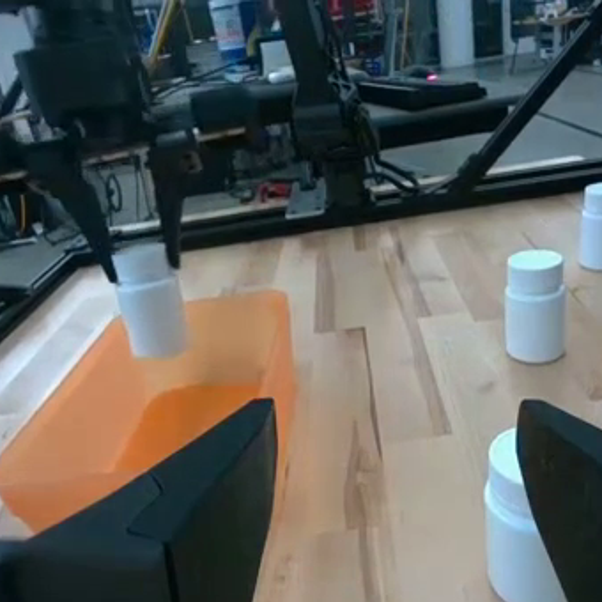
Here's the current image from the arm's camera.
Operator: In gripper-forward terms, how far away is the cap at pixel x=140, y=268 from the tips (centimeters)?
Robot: 24.4 centimeters from the fingertips.
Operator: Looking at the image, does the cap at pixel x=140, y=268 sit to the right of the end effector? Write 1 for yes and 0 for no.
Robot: 0
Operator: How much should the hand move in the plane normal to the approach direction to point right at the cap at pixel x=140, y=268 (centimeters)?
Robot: The gripper should go 13.7 centimeters left and 3.1 centimeters down.
